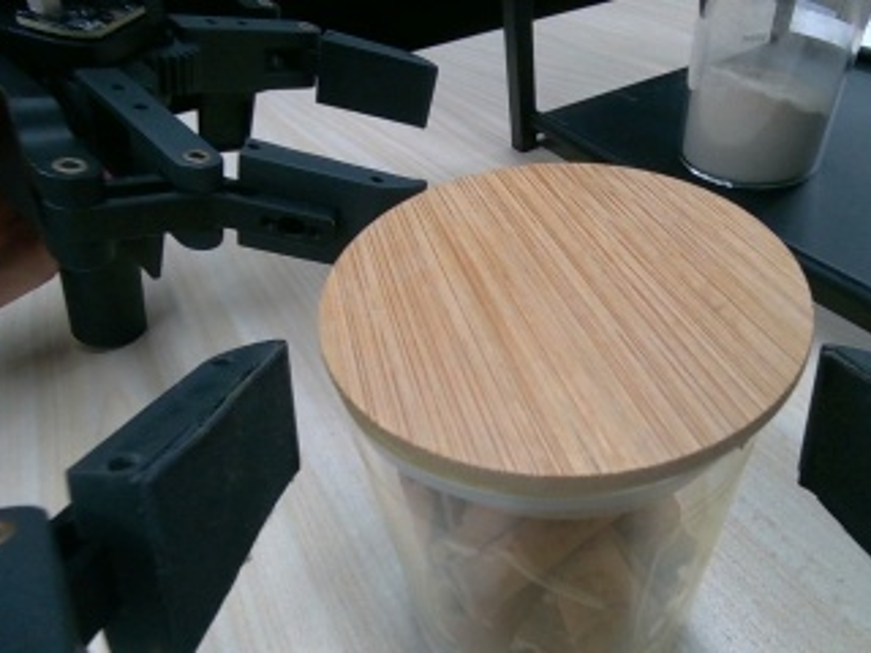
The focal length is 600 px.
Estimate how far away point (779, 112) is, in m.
0.237
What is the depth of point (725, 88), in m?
0.241
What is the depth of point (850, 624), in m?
0.132
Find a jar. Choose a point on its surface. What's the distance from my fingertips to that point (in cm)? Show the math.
Where the fingertips would meet: pixel (539, 362), depth ≈ 11.2 cm
Jar: pixel (774, 47), depth ≈ 22.4 cm
Ahead = object depth - fingertip depth = 22.4 - 11.2 = 11.2 cm
Right of the fingertips ≈ 9.8 cm
Down from the fingertips ≈ -11.3 cm
Total distance = sqrt(ahead^2 + right^2 + down^2) = sqrt(11.2^2 + 9.8^2 + (-11.3)^2) = 18.7 cm
